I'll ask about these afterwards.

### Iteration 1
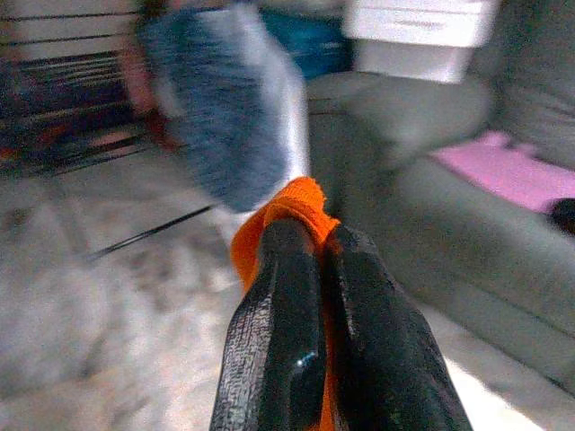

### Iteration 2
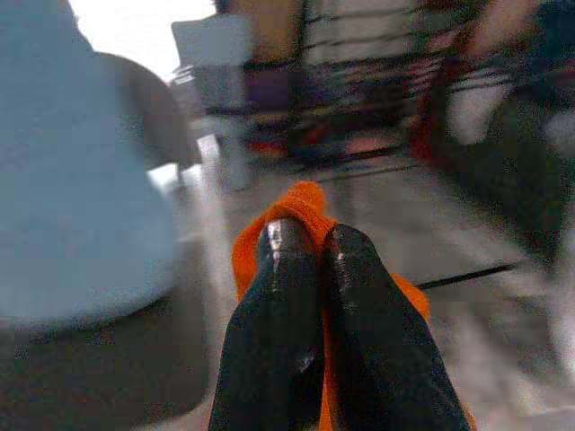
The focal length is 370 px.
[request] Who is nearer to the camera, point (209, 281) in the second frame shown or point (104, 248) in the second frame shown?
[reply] point (104, 248) in the second frame shown
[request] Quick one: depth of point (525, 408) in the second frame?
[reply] about 79.4 centimeters

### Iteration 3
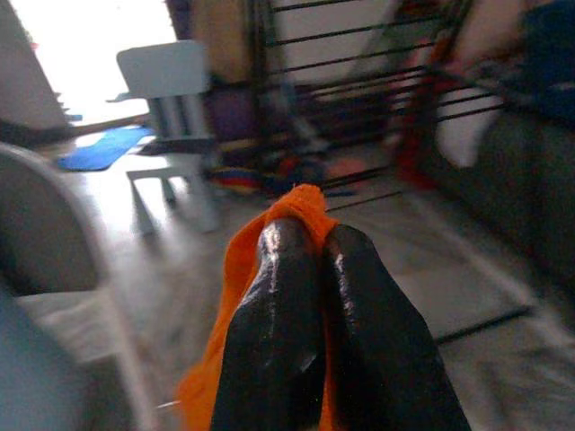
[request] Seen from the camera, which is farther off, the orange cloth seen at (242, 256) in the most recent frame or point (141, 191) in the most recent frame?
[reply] point (141, 191) in the most recent frame
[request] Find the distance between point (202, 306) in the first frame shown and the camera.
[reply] about 104.7 centimeters
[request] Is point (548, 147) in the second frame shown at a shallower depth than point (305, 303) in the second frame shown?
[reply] no
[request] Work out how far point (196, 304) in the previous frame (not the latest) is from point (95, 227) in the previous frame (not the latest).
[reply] about 18.1 centimeters
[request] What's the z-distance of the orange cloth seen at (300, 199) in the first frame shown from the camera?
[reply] about 9.4 centimeters
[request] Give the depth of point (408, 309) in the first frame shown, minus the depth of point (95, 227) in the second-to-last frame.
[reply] -42.3 centimeters
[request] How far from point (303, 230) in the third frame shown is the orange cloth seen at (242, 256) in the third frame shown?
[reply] about 4.0 centimeters
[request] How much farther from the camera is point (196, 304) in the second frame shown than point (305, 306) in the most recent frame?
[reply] 49.3 centimeters
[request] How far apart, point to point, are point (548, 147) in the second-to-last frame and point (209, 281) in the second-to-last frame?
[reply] about 96.6 centimeters
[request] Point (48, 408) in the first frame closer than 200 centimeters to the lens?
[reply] yes
